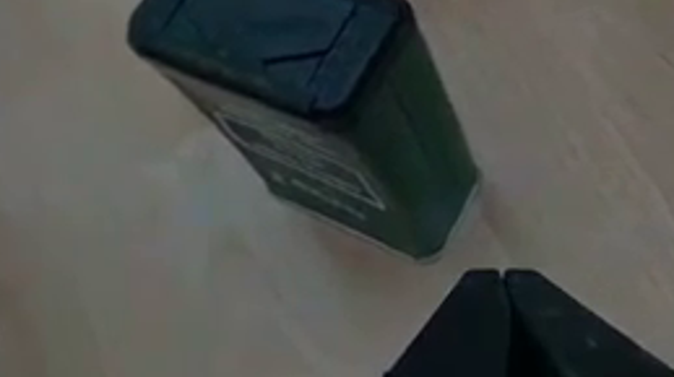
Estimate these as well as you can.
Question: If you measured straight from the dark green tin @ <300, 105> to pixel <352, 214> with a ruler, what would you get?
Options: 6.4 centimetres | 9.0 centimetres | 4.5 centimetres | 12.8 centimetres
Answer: 6.4 centimetres

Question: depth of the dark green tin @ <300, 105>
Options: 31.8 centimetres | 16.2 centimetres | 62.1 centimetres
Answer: 16.2 centimetres

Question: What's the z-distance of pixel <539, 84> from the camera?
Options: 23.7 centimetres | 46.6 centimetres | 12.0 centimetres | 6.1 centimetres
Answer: 23.7 centimetres

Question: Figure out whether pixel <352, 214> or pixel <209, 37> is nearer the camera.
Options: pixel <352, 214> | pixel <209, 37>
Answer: pixel <209, 37>

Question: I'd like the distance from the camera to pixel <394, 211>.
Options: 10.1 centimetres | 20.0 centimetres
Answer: 20.0 centimetres

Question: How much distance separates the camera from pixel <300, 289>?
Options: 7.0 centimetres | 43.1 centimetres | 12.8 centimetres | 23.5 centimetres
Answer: 23.5 centimetres

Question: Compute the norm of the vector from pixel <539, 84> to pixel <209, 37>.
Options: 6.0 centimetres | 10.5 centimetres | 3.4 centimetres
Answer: 10.5 centimetres

